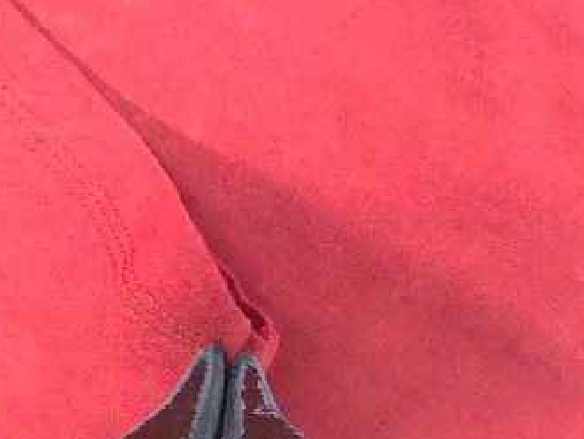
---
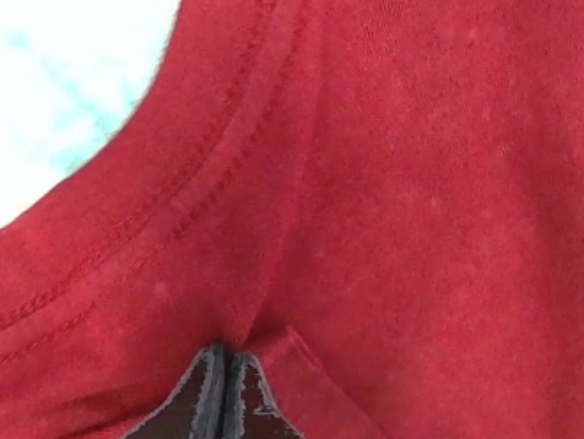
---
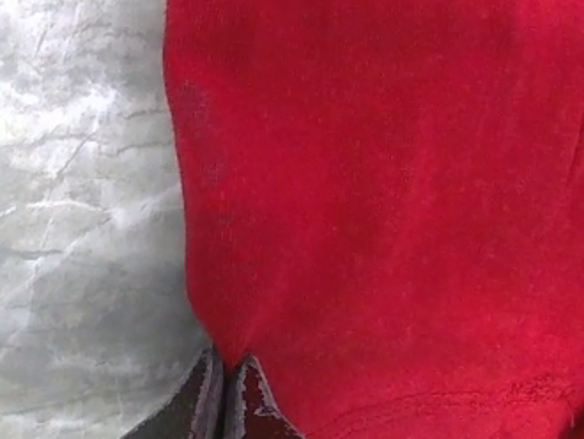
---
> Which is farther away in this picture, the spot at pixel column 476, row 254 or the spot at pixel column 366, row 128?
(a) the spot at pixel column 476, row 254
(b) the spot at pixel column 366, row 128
a
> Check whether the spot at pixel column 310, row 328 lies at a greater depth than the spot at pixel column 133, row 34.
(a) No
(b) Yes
b
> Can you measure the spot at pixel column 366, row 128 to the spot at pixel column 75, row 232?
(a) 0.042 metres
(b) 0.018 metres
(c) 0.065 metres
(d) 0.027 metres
c
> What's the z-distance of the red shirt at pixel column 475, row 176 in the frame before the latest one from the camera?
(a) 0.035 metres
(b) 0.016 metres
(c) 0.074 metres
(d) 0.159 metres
d
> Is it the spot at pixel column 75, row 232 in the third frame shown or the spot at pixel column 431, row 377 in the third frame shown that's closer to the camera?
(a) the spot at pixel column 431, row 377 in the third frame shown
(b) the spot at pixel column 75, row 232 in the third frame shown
b
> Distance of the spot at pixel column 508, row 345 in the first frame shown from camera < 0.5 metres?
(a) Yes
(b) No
a
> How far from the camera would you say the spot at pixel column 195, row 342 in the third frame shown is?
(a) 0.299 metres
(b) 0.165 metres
b
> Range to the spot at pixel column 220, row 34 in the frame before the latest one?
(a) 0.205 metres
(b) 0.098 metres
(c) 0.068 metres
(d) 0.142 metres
d
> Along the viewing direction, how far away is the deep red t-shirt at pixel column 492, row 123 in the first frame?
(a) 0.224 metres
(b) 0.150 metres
a
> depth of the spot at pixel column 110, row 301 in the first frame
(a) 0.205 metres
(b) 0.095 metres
a
